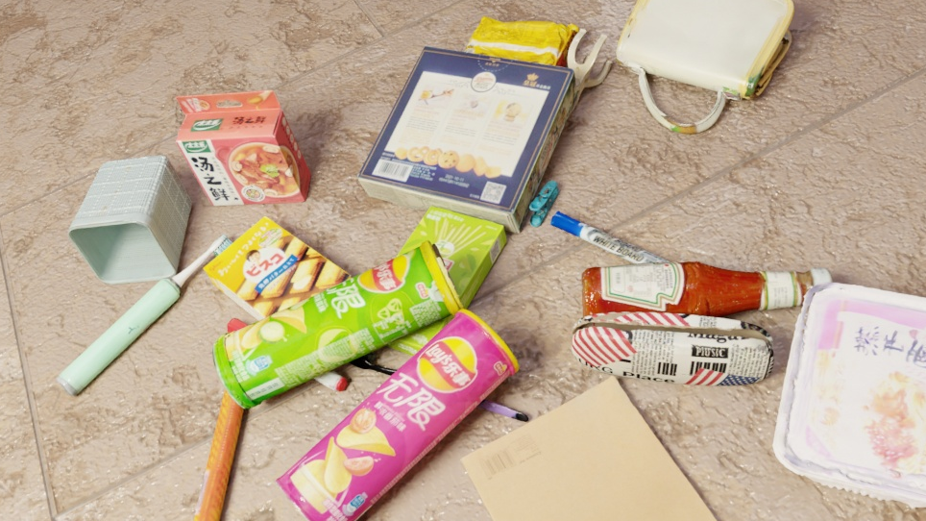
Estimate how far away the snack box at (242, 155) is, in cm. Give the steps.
Opposite edges: (180, 149), (300, 150)
Physical size ≈ 12.8 cm
Size in pixels = √((300 - 180)² + (150 - 149)²) = 120 px
Focal length ≈ 880 px
Depth = focal length · physical size / size in pixels = 880 · 12.8 / 120 = 93.9 cm
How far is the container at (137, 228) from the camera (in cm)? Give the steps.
Opposite edges: (129, 158), (129, 282)
Physical size ≈ 13.3 cm
Size in pixels = 282 - 158 = 124 px
Depth = focal length · physical size / size in pixels = 880 · 13.3 / 124 = 94.4 cm
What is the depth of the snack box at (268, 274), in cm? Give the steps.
Opposite edges: (239, 306), (307, 244)
Physical size ≈ 9.2 cm
Size in pixels = √((307 - 239)² + (306 - 244)²) = 92 px
Depth = focal length · physical size / size in pixels = 880 · 9.2 / 92 = 88.0 cm
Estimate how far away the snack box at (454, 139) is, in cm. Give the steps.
Opposite edges: (386, 118), (550, 159)
Physical size ≈ 17.8 cm
Size in pixels = √((550 - 386)² + (159 - 118)²) = 169 px
Depth = focal length · physical size / size in pixels = 880 · 17.8 / 169 = 92.7 cm
